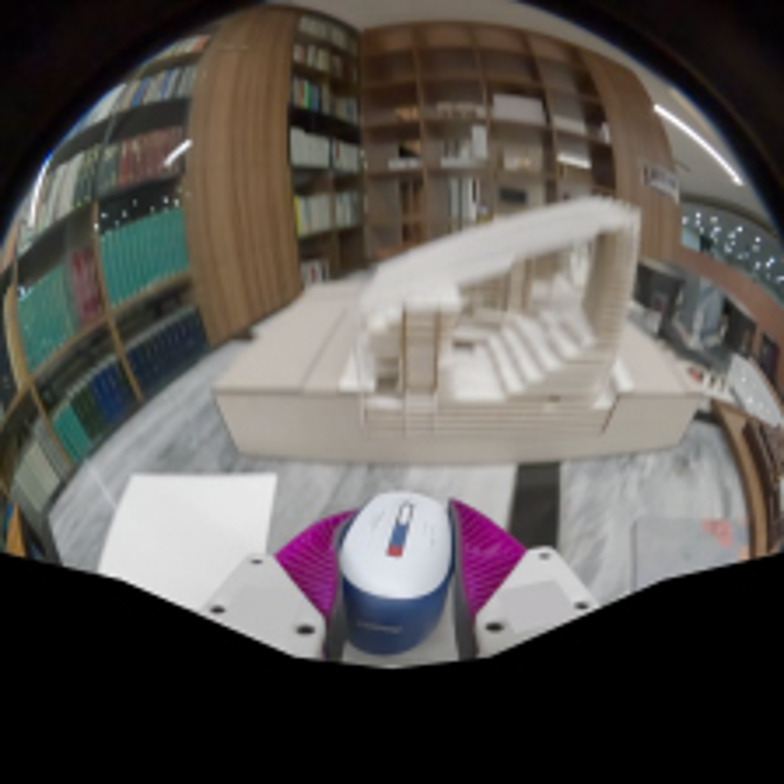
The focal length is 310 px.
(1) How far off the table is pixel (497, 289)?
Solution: 14.2 cm
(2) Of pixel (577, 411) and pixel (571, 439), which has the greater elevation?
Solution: pixel (577, 411)
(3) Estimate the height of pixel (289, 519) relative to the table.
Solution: 0.0 cm
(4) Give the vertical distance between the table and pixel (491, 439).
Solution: 3.5 cm
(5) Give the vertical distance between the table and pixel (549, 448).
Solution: 2.2 cm
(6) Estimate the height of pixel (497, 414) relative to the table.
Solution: 6.3 cm
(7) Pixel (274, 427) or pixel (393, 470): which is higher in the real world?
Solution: pixel (274, 427)
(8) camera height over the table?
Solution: 21.8 cm
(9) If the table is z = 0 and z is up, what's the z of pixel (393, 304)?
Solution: 15.3 cm
